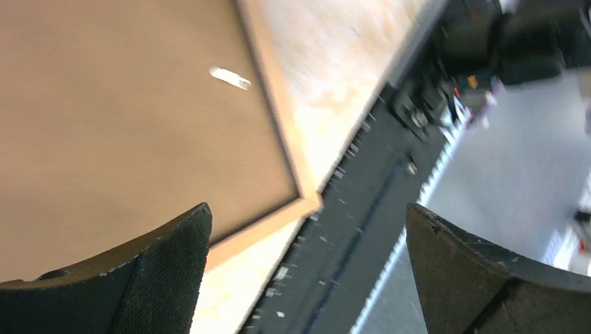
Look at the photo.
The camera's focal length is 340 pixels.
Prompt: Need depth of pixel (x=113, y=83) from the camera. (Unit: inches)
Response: around 8.5 inches

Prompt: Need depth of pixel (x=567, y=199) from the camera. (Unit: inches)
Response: around 22.3 inches

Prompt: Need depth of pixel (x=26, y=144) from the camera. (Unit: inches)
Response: around 7.8 inches

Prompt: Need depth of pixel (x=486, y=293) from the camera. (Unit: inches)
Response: around 3.1 inches

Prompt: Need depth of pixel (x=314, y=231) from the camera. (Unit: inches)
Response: around 12.3 inches

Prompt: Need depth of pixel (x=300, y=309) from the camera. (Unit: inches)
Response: around 12.5 inches

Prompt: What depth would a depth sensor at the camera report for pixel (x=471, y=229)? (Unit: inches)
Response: around 17.1 inches

